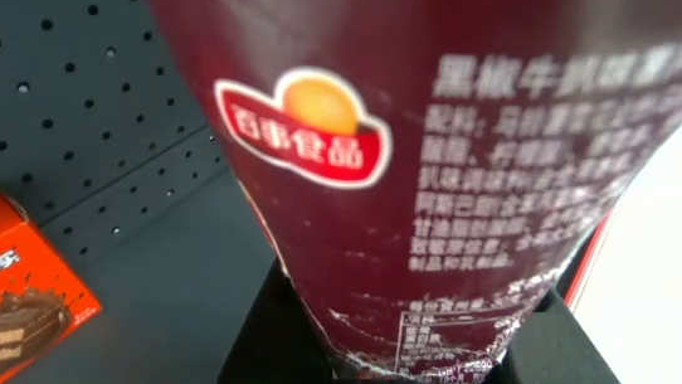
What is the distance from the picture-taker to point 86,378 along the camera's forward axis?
0.260 metres

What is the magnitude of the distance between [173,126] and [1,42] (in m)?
0.114

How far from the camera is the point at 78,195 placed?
277 mm

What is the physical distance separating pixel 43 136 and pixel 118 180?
0.060 meters

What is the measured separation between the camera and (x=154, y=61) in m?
0.276

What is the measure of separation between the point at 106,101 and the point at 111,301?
5.41 inches

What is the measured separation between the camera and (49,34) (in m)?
0.223

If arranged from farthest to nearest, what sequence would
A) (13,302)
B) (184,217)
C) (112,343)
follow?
(184,217), (112,343), (13,302)

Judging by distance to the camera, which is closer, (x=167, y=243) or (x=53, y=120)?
(x=53, y=120)

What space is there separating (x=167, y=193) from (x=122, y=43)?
125 millimetres

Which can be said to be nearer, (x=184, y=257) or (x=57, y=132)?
(x=57, y=132)

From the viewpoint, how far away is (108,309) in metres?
0.290

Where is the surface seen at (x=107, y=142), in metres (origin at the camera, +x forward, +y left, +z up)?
(0.278, 0.153, 0.032)

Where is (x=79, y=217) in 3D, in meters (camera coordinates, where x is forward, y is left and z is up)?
(0.285, 0.175, -0.017)

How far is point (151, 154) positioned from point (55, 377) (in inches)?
6.14

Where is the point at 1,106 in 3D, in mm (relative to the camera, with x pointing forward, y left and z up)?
(222, 174, 44)

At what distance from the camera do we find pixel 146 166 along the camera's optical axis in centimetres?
31.1

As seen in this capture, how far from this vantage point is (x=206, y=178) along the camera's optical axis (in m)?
0.368

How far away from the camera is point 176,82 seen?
0.298m

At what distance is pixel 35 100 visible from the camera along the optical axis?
23.2 cm

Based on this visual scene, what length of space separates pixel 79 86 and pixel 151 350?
0.170 m

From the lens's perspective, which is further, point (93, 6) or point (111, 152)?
point (111, 152)

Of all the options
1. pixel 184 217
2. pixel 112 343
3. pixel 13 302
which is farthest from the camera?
pixel 184 217
